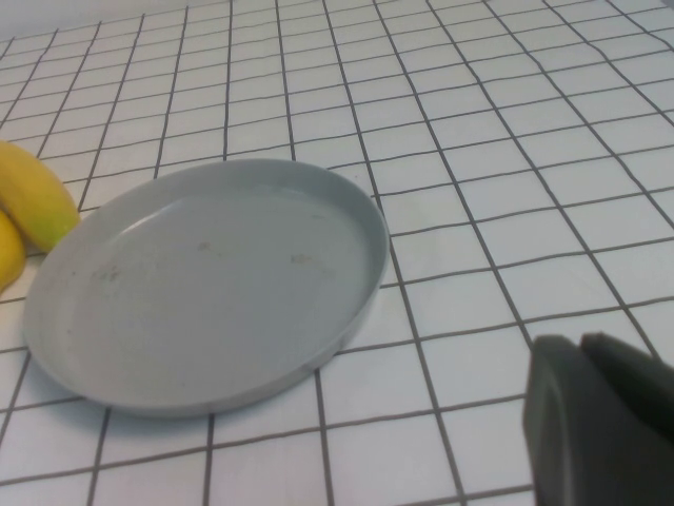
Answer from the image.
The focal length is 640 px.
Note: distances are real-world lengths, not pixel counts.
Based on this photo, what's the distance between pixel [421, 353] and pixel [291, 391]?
0.062 m
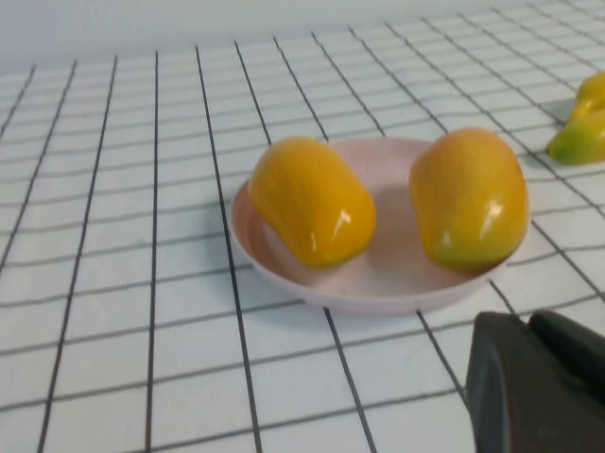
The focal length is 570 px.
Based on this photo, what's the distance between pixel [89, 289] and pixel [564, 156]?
0.337 m
